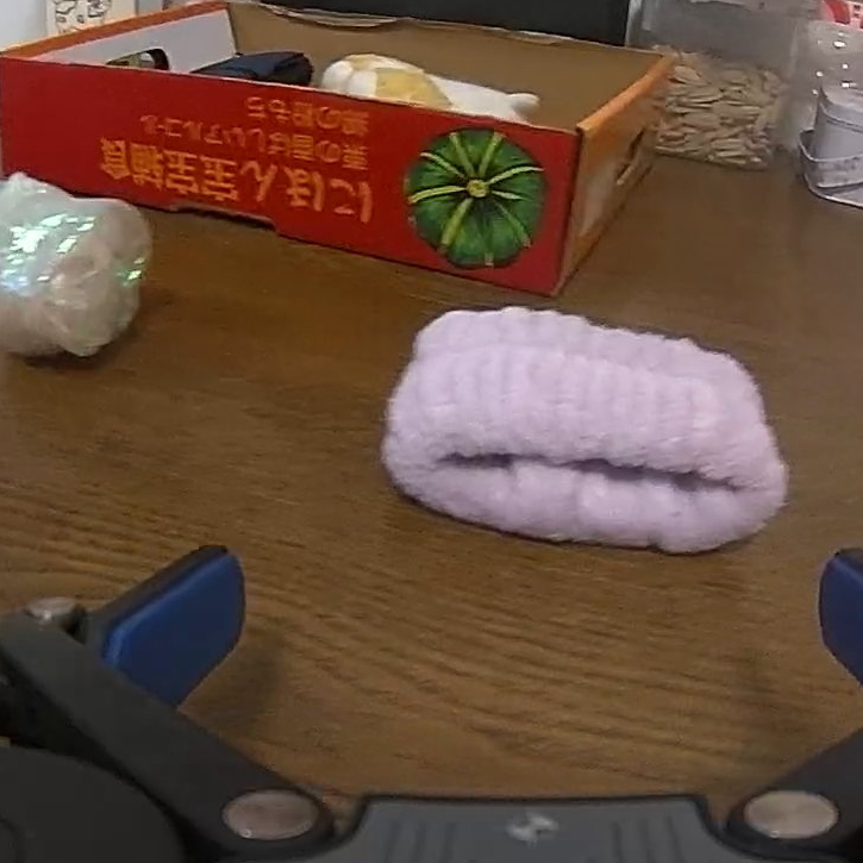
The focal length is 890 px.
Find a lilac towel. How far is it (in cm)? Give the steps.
Location: (548, 425)
Opposite edges: (395, 395), (786, 473)
Apparent span = √((786 - 395)² + (473 - 395)²) = 399 px
Actual span ≈ 10.1 cm
Depth = focal length × actual span / apparent span = 890 × 10.1 / 399 = 22.5 cm
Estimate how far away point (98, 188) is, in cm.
40.4
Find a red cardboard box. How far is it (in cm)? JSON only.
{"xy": [495, 200], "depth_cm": 34.3}
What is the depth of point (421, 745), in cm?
16.7
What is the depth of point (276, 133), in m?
0.358
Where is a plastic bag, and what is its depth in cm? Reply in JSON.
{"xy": [58, 264], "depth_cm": 24.3}
